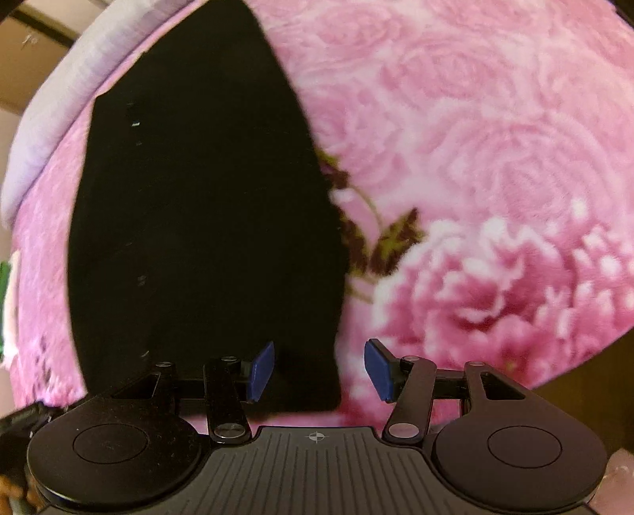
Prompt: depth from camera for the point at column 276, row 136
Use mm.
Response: It's roughly 249 mm from the lens.

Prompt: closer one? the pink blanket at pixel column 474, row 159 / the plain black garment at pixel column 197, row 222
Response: The pink blanket is closest.

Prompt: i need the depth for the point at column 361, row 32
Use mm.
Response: About 248 mm.

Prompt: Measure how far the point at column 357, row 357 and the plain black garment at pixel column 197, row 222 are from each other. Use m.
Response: I get 0.187 m.

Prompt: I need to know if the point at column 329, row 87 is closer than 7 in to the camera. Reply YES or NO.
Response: NO

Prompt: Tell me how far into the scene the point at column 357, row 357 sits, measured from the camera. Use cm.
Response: 18.7 cm.

